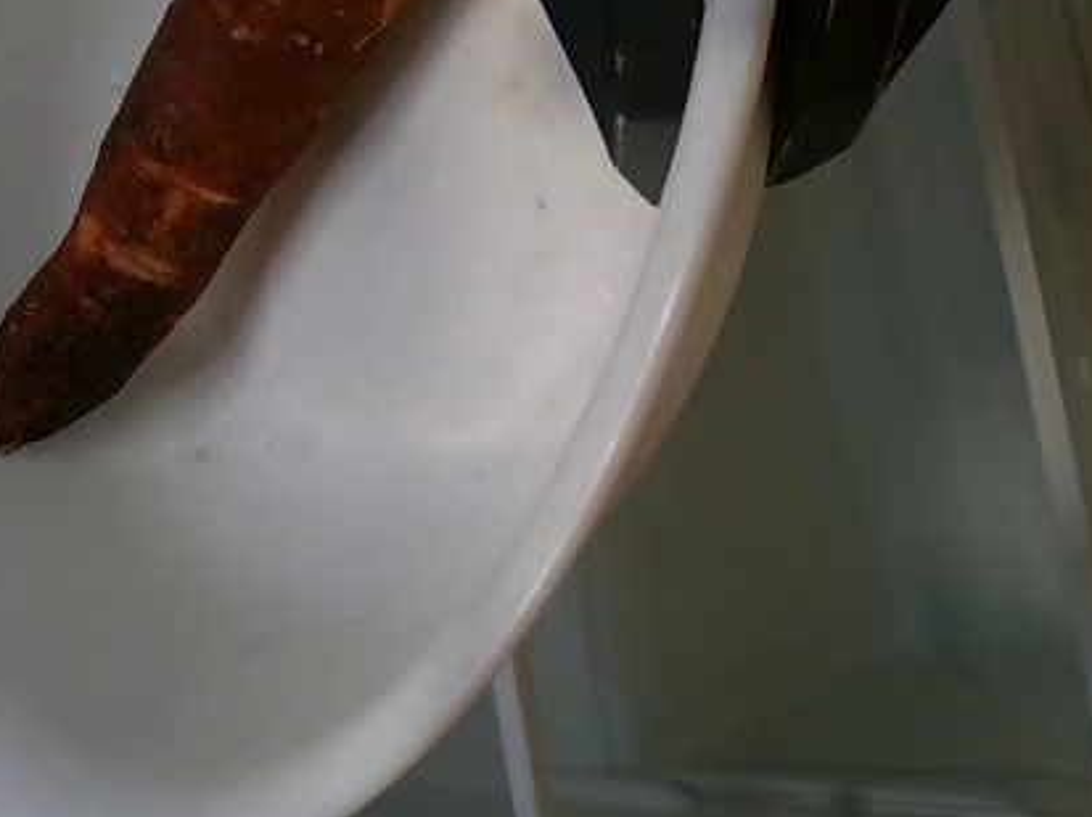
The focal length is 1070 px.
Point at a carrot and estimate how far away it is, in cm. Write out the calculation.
Position in the image: (223, 77)
Opposite edges: (152, 44), (316, 129)
Span in pixels = sqrt((316 - 152)^2 + (129 - 44)^2) = 185 px
True span ≈ 2.1 cm
Depth = focal length * true span / span in pixels = 1070 * 2.1 / 185 = 12.1 cm
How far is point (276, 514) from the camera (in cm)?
13.9
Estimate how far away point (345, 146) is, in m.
0.14
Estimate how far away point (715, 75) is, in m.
0.07
